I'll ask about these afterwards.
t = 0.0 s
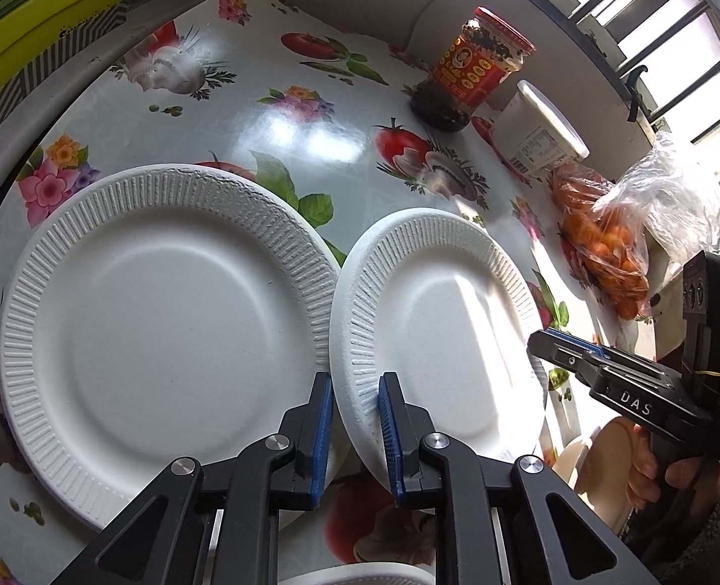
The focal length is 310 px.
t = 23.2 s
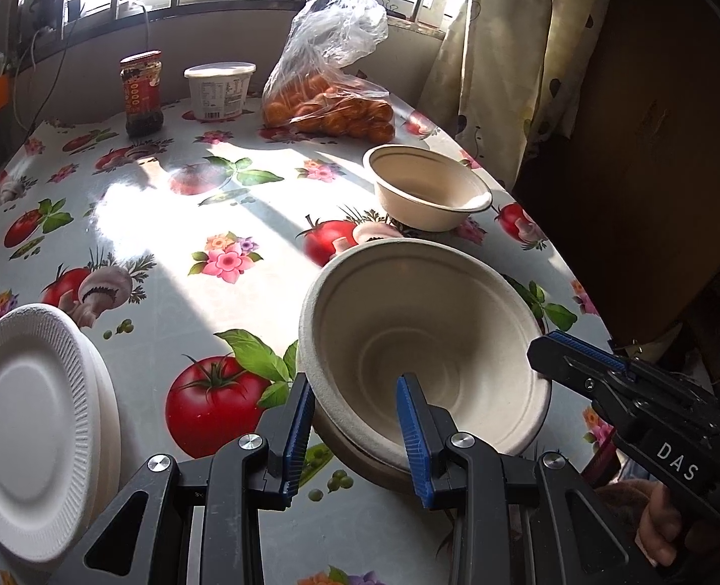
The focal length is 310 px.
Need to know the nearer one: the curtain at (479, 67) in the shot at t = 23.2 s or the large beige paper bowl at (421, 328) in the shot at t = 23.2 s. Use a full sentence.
Of the curtain at (479, 67) in the shot at t = 23.2 s and the large beige paper bowl at (421, 328) in the shot at t = 23.2 s, the camera is closer to the large beige paper bowl.

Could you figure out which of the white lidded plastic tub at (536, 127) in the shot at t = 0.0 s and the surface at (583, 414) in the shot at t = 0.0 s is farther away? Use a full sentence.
Out of the white lidded plastic tub at (536, 127) in the shot at t = 0.0 s and the surface at (583, 414) in the shot at t = 0.0 s, the one further from the camera is the white lidded plastic tub at (536, 127) in the shot at t = 0.0 s.

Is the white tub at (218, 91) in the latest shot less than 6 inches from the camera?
nope

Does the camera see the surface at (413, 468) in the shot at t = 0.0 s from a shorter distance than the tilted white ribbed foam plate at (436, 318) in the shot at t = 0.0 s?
yep

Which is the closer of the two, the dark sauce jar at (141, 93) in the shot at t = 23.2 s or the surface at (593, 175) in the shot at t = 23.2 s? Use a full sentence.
From the camera's viewpoint, the closer of the dark sauce jar at (141, 93) in the shot at t = 23.2 s and the surface at (593, 175) in the shot at t = 23.2 s is the dark sauce jar at (141, 93) in the shot at t = 23.2 s.

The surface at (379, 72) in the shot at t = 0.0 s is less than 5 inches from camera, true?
nope

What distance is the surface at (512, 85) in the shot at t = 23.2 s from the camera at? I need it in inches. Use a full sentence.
As far as I can tell, the surface at (512, 85) in the shot at t = 23.2 s is 18.0 inches from the camera.

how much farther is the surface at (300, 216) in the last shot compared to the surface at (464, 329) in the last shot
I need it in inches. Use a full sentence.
The front-to-back separation from the surface at (464, 329) in the last shot back to the surface at (300, 216) in the last shot is 3.8 inches.

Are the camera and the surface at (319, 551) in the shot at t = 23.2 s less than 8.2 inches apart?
yep

